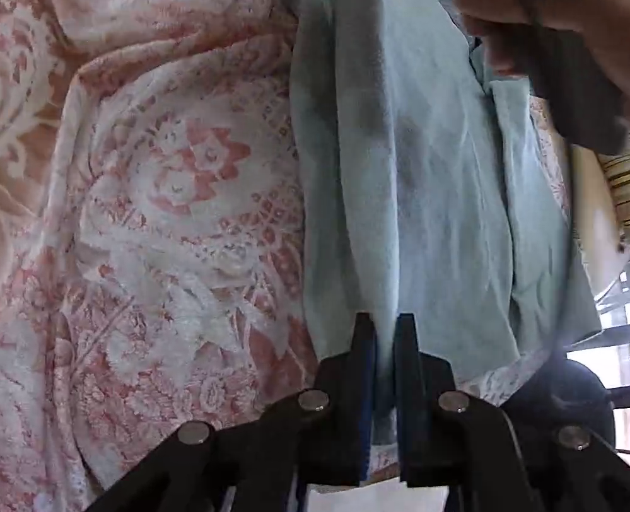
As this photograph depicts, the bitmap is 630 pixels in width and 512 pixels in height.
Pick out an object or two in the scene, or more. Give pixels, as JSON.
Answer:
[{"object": "pale blue-green garment", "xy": [432, 189]}, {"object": "pink patterned bedspread", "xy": [86, 164]}]

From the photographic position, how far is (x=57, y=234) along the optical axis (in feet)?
0.417

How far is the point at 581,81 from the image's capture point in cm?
11.1

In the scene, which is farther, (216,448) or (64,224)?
(64,224)

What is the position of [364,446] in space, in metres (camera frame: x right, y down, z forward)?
(0.009, 0.039, 0.073)

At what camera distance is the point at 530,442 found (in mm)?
63

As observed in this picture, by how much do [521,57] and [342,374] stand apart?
0.442ft

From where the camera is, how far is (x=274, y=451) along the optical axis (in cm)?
6.8

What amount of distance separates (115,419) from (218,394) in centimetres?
4.7

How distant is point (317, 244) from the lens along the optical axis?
0.564 ft

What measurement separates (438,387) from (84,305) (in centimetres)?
12.7

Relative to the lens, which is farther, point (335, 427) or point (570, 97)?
point (570, 97)

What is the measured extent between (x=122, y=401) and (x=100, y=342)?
2.4cm

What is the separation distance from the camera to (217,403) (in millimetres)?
155

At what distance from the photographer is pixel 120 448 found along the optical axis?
0.430 ft

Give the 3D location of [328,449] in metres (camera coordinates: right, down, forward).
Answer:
(0.001, 0.039, 0.072)

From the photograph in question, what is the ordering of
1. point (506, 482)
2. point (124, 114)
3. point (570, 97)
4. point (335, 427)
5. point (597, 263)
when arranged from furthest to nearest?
point (597, 263)
point (124, 114)
point (570, 97)
point (335, 427)
point (506, 482)

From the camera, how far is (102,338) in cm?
13.4
